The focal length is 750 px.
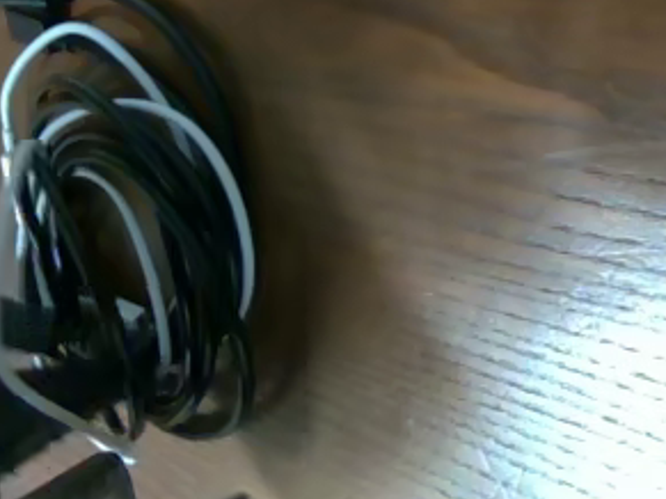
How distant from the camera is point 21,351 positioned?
0.21 m

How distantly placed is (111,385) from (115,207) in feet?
0.17

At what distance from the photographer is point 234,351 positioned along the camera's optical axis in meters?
0.20

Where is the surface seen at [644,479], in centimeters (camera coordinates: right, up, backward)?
(6.1, -4.5, -13.7)

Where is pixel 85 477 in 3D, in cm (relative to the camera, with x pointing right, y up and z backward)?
(-2.8, -2.6, -9.0)

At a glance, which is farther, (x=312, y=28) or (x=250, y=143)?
(x=250, y=143)

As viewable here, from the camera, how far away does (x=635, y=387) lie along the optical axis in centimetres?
13.4

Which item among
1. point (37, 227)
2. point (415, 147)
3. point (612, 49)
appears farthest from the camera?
point (37, 227)

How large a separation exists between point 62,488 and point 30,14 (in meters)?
0.18

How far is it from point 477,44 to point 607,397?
0.07 m

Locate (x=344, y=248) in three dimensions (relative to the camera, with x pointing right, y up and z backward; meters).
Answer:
(0.004, 0.000, -0.177)

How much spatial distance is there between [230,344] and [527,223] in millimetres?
95

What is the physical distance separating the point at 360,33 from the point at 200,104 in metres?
0.06

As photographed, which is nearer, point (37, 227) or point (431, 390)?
point (431, 390)

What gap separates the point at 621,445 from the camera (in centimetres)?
13.9

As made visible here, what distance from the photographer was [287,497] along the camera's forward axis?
0.705 feet

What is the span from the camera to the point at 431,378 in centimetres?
16.8

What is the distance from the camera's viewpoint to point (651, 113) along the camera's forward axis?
12.0 centimetres

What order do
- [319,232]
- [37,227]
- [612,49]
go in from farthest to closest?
1. [37,227]
2. [319,232]
3. [612,49]

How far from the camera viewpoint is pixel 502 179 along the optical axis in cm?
14.3

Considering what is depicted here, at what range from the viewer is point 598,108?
0.13 metres

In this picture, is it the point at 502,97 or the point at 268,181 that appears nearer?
the point at 502,97

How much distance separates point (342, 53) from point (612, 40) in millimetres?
62
